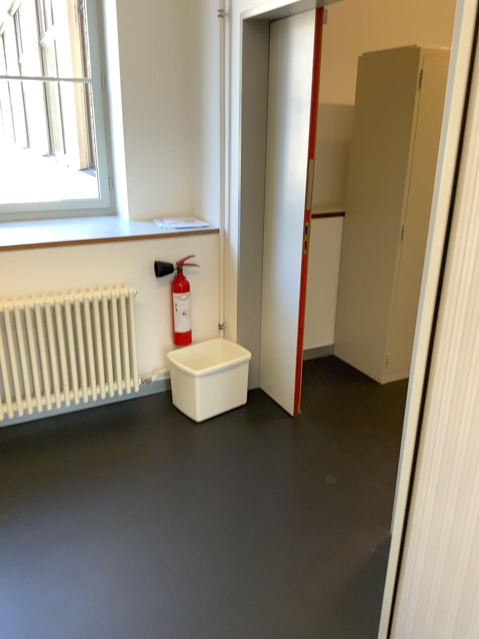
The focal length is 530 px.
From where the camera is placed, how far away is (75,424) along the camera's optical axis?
2846 millimetres

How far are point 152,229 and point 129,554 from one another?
5.54ft

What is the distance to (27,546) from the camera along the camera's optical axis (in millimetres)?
2021

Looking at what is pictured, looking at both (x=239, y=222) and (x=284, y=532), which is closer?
(x=284, y=532)

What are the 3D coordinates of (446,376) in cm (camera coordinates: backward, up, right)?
(-114, -14, 45)

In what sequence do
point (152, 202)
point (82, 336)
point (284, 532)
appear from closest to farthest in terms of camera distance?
point (284, 532) < point (82, 336) < point (152, 202)

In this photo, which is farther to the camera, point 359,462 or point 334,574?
point 359,462

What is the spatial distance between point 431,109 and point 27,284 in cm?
224

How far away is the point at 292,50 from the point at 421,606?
229 centimetres

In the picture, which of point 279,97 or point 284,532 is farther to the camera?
point 279,97

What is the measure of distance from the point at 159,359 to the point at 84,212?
3.60 feet

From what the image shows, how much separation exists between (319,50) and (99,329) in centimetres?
218

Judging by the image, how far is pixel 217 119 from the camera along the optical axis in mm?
2938

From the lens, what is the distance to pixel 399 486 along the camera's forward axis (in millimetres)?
1358

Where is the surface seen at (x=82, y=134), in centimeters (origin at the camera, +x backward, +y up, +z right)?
(-331, 110, -97)

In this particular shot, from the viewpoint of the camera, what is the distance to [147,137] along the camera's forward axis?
3.18 meters

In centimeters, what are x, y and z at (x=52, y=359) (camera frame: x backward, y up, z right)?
(-271, -24, -95)

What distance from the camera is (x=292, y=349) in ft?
9.56

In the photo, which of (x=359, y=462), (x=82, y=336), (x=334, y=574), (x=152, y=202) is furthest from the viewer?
(x=152, y=202)

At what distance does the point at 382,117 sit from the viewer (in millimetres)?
2996

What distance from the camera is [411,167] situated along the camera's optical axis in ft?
9.41

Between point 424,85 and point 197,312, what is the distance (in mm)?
1742

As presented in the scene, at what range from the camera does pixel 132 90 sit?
3.05m
